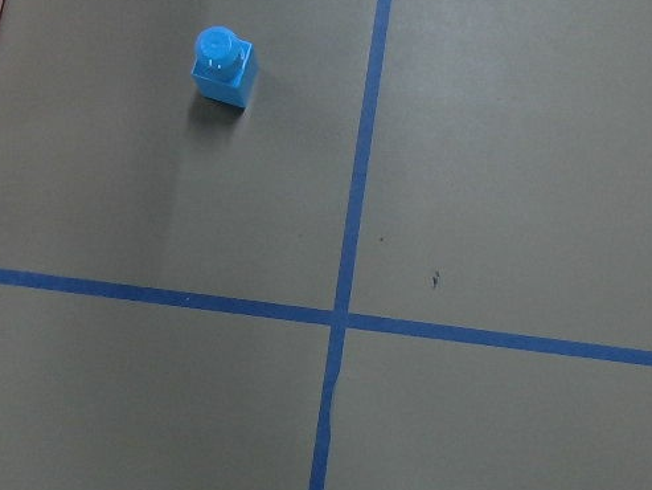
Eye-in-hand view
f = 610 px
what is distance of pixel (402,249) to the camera 41.1 cm.
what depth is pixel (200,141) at 42.0 cm.
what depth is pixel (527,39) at 42.8 cm.
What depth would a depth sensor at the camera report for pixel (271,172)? 41.7 cm.
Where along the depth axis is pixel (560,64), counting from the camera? 42.6 cm.
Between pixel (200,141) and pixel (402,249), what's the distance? 15.5 cm.
